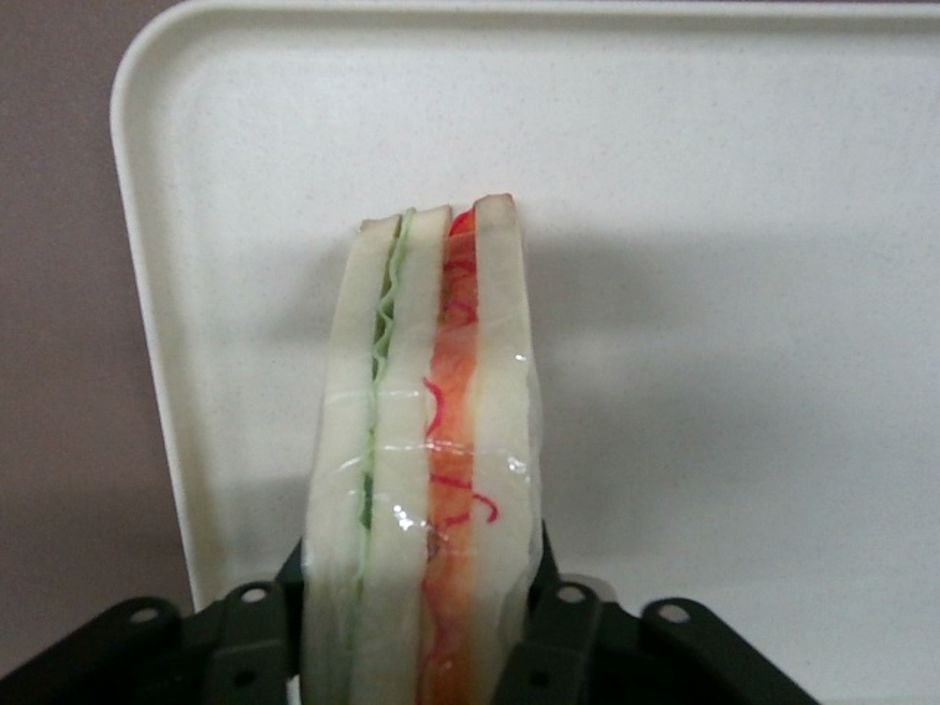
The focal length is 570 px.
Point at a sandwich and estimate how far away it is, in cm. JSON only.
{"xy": [428, 486], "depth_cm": 11.1}
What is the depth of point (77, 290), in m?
0.174
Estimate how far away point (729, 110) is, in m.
0.165
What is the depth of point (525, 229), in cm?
17.1
